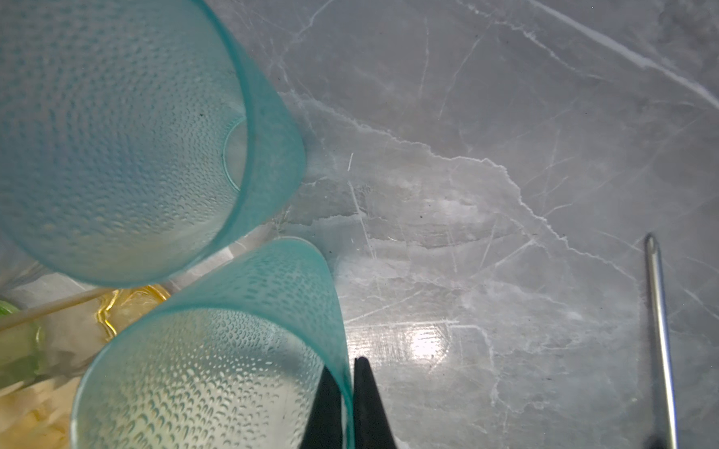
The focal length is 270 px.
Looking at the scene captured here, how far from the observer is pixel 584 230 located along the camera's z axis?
184 millimetres

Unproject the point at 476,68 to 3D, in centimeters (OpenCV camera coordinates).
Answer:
(7.3, -9.2, 16.9)

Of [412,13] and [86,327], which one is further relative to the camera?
[86,327]

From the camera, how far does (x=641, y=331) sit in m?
0.194

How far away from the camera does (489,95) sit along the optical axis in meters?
0.171

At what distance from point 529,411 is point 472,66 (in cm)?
23.1

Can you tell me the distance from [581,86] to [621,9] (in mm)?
45

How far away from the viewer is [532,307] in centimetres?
19.3

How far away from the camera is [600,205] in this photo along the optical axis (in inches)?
7.14

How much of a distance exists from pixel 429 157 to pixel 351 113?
0.189ft

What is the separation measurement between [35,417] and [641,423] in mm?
450

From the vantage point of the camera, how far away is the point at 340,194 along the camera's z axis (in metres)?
0.182

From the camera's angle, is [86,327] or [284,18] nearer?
[284,18]

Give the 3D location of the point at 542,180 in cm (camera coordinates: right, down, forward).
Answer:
(11.9, -2.7, 17.9)

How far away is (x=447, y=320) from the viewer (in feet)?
0.640

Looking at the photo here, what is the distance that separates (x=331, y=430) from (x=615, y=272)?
21.8cm

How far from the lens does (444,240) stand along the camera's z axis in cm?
18.6

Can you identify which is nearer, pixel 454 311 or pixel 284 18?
pixel 284 18

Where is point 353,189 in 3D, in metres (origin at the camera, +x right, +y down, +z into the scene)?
(-0.004, -0.022, 0.182)

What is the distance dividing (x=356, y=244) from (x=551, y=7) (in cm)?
18.2

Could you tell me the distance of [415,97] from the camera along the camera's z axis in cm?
17.2
